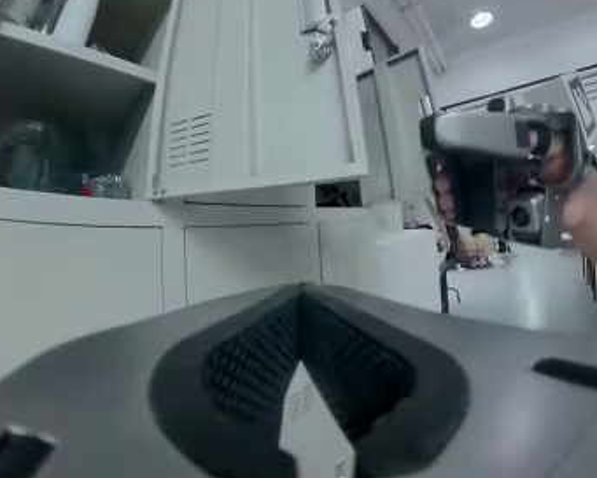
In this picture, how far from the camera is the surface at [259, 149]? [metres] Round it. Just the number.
0.25
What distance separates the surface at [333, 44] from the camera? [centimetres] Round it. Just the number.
21
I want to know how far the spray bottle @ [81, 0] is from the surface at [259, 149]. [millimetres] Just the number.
394
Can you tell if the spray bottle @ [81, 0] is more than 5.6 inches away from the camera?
Yes
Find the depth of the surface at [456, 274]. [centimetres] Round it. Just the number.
395
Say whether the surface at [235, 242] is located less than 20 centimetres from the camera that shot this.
No
